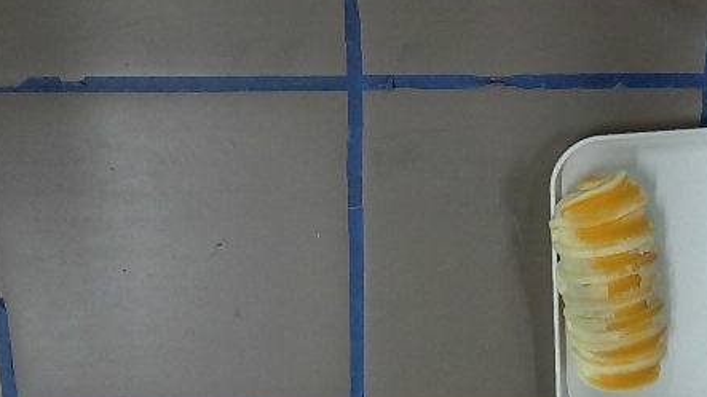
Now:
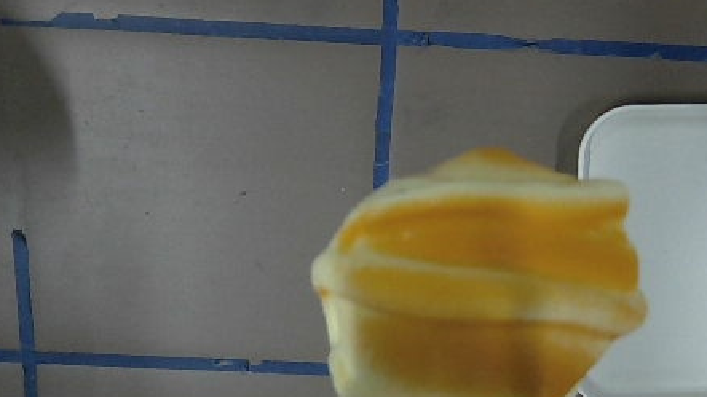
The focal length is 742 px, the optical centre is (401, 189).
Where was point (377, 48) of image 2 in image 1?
[343, 94]
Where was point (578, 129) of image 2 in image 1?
[548, 162]
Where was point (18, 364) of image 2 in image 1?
out of view
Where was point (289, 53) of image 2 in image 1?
[256, 104]
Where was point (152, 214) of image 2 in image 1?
[129, 271]
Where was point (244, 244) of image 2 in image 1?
[223, 295]
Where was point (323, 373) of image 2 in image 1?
out of view
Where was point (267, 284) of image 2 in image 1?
[248, 334]
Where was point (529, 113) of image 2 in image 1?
[498, 149]
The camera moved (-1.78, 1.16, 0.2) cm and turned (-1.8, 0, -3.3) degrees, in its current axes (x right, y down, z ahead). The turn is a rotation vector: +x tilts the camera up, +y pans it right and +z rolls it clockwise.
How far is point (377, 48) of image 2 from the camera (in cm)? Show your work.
In image 1: (343, 94)
Lens distortion: small
With the camera's turn undone = (343, 94) rotated by (1.8, 0, 3.3) degrees = (349, 67)
Shift in x = 349 - 377 = -28 px
Pixels from centre = 349 - 401 = -52 px
Depth = (focal length × move right - pixels from centre × move ahead) / shift = (742 × (-1.78) - (-52) × 0.2) / (-28) = (-1320.76 - (-10.4)) / (-28) = -1310.36 / (-28) = 46.8 cm
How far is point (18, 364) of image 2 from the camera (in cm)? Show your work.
In image 1: out of view, so can't triangulate
Depth ≈ 51.9 cm
